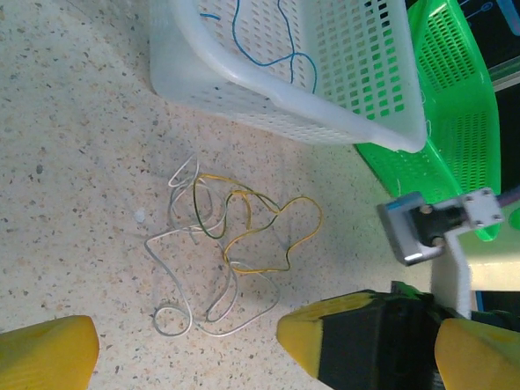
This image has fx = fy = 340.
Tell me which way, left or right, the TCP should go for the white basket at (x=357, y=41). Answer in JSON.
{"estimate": "right"}
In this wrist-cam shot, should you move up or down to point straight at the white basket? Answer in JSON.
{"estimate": "up"}
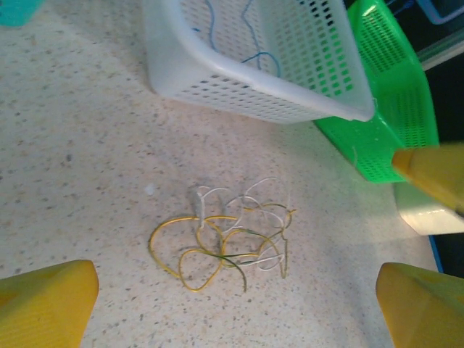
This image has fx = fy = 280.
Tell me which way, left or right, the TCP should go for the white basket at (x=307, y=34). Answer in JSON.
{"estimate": "right"}
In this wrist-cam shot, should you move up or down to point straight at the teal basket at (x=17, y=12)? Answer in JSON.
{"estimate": "up"}
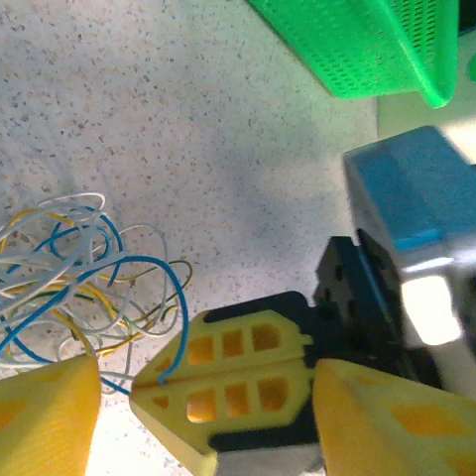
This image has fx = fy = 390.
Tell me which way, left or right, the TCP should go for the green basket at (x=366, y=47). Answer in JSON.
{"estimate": "right"}
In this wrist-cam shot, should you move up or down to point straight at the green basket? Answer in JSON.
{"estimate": "up"}
